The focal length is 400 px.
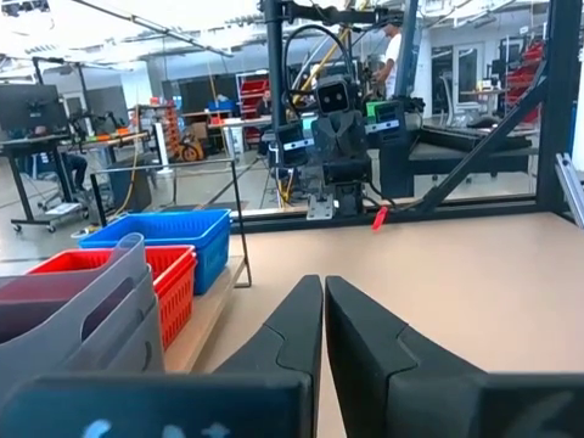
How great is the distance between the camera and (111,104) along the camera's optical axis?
4.041m

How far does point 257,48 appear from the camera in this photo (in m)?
3.977

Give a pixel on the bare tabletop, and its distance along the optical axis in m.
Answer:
(478, 292), 0.460 m

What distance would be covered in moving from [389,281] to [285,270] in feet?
0.502

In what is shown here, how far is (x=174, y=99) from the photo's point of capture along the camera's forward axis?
13.083ft

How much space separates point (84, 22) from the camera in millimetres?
3690

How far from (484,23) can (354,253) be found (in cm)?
368.9

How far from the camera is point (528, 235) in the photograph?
0.618 m

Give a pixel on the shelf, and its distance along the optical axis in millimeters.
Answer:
(206,331), 389 millimeters

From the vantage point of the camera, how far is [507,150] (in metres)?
0.865

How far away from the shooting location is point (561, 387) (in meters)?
0.035

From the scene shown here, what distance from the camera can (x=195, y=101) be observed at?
13.432 feet

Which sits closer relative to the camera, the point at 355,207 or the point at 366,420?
the point at 366,420

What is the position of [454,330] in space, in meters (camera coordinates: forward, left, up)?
(0.393, -0.162, -0.111)

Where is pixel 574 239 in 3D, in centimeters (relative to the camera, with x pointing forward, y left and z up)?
(58.2, -41.8, -3.0)

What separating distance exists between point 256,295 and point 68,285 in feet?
0.810

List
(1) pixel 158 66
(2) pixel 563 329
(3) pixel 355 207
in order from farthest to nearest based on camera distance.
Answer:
(1) pixel 158 66 > (3) pixel 355 207 > (2) pixel 563 329

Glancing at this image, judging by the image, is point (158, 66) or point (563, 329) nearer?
point (563, 329)

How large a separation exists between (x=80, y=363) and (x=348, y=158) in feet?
1.910
